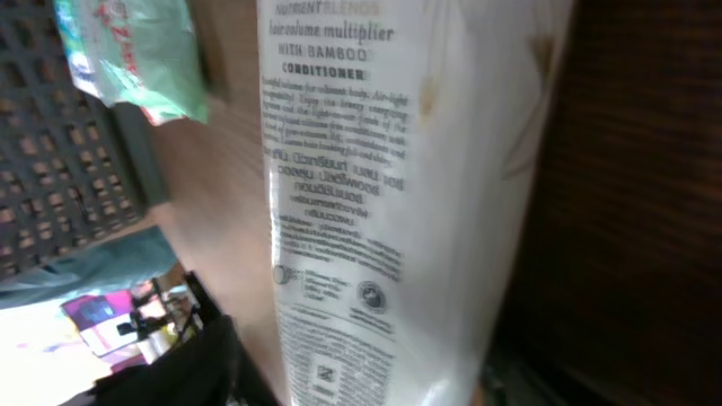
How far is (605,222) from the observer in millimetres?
63

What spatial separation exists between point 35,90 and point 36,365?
2664mm

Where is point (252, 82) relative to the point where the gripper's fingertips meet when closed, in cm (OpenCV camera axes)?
(-4.6, -8.7, 6.6)

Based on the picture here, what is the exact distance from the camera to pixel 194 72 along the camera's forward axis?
0.195 meters

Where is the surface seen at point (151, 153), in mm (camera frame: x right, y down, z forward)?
(-285, -66, 503)

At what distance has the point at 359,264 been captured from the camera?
0.077 m

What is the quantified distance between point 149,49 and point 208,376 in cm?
17.2

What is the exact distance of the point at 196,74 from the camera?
19.7cm

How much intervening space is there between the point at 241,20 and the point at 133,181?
17.25 inches

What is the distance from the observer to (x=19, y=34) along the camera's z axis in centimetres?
37.6

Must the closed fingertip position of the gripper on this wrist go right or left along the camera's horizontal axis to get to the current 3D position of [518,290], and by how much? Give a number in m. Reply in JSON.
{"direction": "right", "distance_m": 0.037}

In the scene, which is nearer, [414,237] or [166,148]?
[414,237]

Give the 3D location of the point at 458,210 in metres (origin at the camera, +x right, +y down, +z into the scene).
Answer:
(0.018, 0.002, 0.065)

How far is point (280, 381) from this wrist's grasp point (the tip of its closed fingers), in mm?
302

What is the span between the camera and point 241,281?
1.074ft

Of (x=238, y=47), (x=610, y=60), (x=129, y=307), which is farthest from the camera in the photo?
(x=129, y=307)

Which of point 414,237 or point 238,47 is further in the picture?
point 238,47

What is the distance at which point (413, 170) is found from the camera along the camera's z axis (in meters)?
0.065

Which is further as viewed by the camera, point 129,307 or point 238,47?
point 129,307

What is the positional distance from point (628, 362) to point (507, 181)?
43 mm

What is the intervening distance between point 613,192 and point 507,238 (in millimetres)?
19

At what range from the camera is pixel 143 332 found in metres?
1.994

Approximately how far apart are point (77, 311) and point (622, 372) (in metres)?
2.803

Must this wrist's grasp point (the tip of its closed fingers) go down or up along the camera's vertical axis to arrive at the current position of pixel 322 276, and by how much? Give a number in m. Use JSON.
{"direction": "up", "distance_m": 0.018}

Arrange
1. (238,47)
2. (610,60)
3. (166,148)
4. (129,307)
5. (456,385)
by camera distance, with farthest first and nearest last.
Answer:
1. (129,307)
2. (166,148)
3. (238,47)
4. (456,385)
5. (610,60)

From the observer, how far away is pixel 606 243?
0.064 metres

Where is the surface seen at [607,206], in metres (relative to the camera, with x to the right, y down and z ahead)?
(0.043, 0.001, 0.062)
